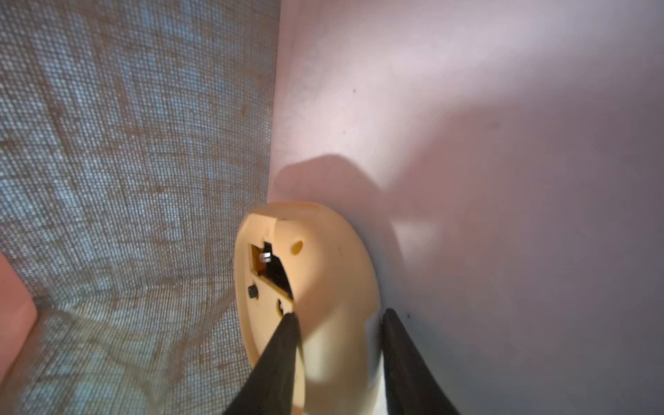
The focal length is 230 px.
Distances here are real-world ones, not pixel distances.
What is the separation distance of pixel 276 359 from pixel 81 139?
158 millimetres

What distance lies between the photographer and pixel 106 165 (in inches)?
5.51

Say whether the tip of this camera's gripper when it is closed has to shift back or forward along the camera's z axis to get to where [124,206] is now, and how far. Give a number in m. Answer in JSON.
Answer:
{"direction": "forward", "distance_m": 0.057}

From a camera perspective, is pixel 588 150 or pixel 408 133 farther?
pixel 408 133

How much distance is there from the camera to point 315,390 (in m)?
0.08

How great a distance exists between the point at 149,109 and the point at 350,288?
0.497ft

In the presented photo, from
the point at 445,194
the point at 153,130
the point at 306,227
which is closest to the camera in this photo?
the point at 445,194

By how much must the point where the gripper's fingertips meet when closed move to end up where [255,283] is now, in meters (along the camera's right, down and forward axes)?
(-0.045, -0.010, 0.031)

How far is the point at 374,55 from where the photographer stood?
0.08 metres

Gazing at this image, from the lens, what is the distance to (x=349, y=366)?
3.18 inches

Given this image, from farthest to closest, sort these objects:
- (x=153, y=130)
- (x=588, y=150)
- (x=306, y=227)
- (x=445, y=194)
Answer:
(x=153, y=130), (x=306, y=227), (x=445, y=194), (x=588, y=150)

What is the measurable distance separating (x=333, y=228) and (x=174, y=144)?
126mm

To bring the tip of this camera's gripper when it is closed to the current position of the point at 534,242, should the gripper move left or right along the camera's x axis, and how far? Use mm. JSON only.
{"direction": "right", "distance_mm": 42}

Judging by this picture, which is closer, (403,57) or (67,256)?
(403,57)

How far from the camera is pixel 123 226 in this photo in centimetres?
15.6

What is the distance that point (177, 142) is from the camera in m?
0.15

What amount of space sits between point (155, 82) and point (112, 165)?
2.12 inches

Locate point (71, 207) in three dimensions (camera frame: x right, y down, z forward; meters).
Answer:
(-0.156, 0.003, 0.140)

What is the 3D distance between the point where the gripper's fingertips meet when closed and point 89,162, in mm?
169

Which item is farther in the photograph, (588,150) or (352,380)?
(352,380)

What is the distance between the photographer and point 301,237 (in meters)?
0.09

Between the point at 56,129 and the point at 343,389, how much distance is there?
186 millimetres

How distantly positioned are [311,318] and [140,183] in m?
0.14

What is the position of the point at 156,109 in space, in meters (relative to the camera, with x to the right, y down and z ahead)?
(-0.106, -0.053, 0.141)

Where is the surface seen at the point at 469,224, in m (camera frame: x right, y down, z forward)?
(0.039, 0.006, 0.065)

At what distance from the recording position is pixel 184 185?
163 mm

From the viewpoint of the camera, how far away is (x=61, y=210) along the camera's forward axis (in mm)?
138
